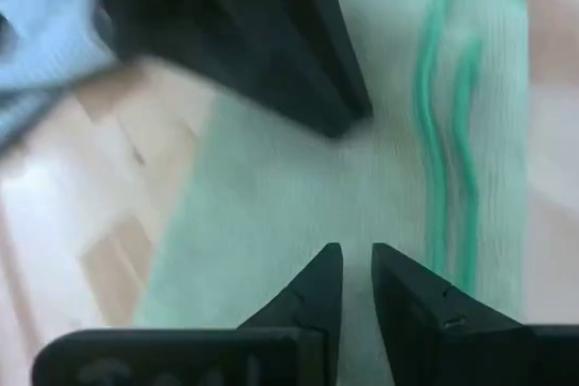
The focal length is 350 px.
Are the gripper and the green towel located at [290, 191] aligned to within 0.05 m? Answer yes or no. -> Yes
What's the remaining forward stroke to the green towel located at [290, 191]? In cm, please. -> 5.8 cm
